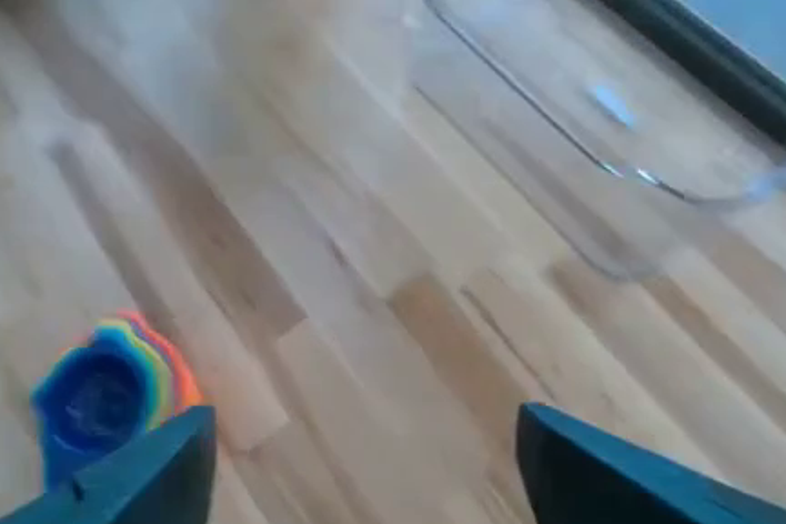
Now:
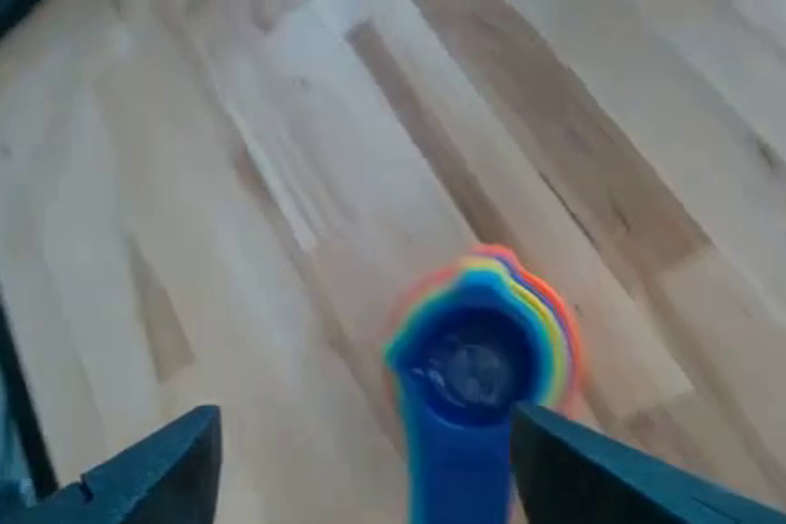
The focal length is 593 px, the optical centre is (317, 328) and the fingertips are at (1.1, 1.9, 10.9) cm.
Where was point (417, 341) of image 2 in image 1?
[58, 384]
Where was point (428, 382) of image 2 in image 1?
[68, 418]
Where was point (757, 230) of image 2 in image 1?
[334, 306]
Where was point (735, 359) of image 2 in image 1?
[320, 398]
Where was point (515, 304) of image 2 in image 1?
[131, 351]
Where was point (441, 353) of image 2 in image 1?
[82, 395]
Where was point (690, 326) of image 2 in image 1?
[291, 376]
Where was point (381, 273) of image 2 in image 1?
[59, 341]
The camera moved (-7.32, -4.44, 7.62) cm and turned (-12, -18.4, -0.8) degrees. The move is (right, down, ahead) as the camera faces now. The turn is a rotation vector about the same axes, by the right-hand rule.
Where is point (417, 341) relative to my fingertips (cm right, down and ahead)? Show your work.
Same point in image 1: (58, 384)
Lens distortion: small
Corrected for the turn = (58, 384) rotated by (12, 18.4, 0.8) degrees = (263, 257)
Parallax in x = 263 - 417 = -154 px
Pixels from centre = 263 - 317 = -54 px
Depth = (focal length × move right - pixels from centre × move ahead) / parallax = (593 × (-7.32) - (-54) × 7.62) / (-154) = (-4340.76 - (-411.48)) / (-154) = -3929.28 / (-154) = 25.5 cm
Right of the camera = (x - centre x) × depth / focal length = (417 - 317) × 25.5 / 593 = 4.3 cm
Down from the camera = (y - centre y) × depth / focal length = (341 - 328) × 25.5 / 593 = 0.6 cm
Offset = (right, down, depth) - fingertips = (4.3, 0.6, 25.5) - (1.1, 1.9, 10.9) = (3.2, -1.3, 14.6) cm
Between the fingers? no
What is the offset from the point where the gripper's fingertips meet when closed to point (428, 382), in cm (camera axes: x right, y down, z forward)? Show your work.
Same point in image 1: (68, 418)
Lens distortion: small
Corrected for the turn = (68, 418) rotated by (12, 18.4, 0.8) degrees = (273, 288)
Parallax in x = 273 - 428 = -155 px
Pixels from centre = 273 - 317 = -44 px
Depth = (focal length × move right - pixels from centre × move ahead) / parallax = (593 × (-7.32) - (-44) × 7.62) / (-155) = (-4340.76 - (-335.28)) / (-155) = -4005.48 / (-155) = 25.8 cm
Right of the camera = (x - centre x) × depth / focal length = (428 - 317) × 25.8 / 593 = 4.8 cm
Down from the camera = (y - centre y) × depth / focal length = (382 - 328) × 25.8 / 593 = 2.3 cm
Offset = (right, down, depth) - fingertips = (4.8, 2.3, 25.8) - (1.1, 1.9, 10.9) = (3.7, 0.4, 14.9) cm
Between the fingers? no
